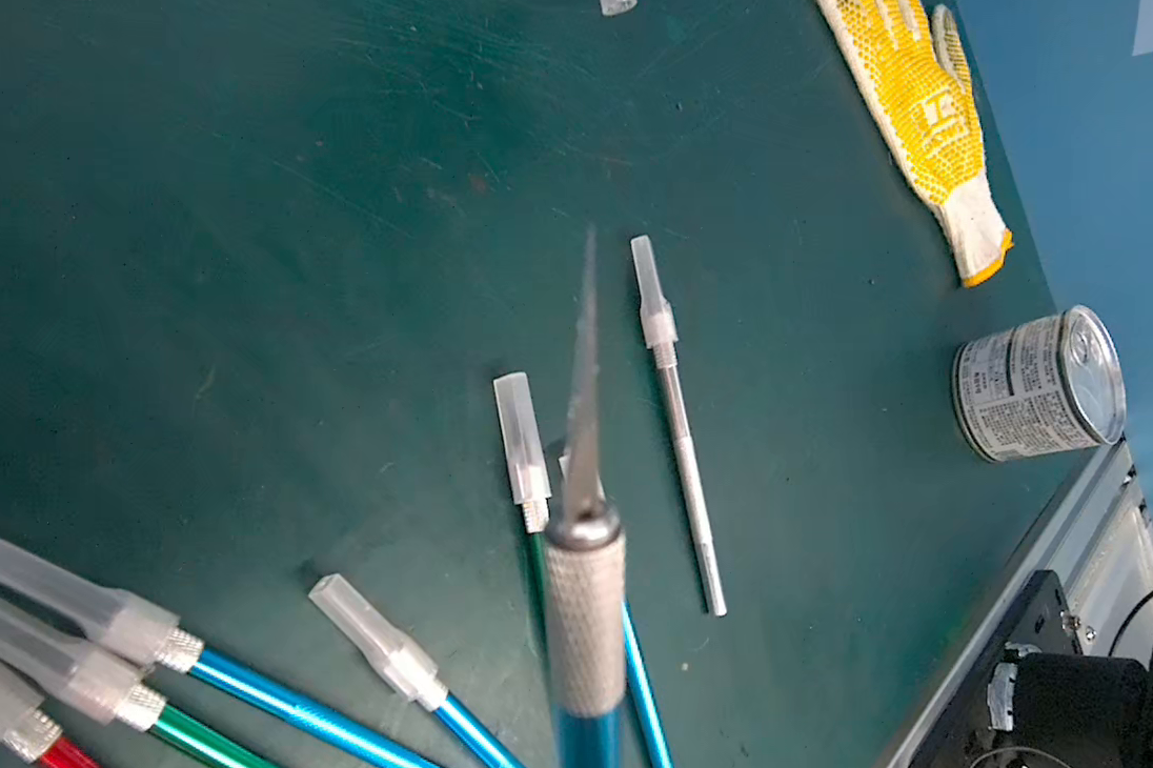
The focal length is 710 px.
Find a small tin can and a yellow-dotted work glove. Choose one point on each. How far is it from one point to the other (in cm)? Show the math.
Small tin can: at (1037, 382), depth ≈ 38.4 cm
Yellow-dotted work glove: at (911, 75), depth ≈ 41.5 cm
Difference in the image plane ≈ 17.9 cm
Depth difference = 41.5 − 38.4 = 3.1 cm
Distance = √(difference in the image plane² + depth difference²) = √(17.9² + 3.1²) = 18.2 cm
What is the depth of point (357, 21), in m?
0.219
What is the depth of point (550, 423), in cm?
24.3
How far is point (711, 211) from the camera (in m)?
0.306
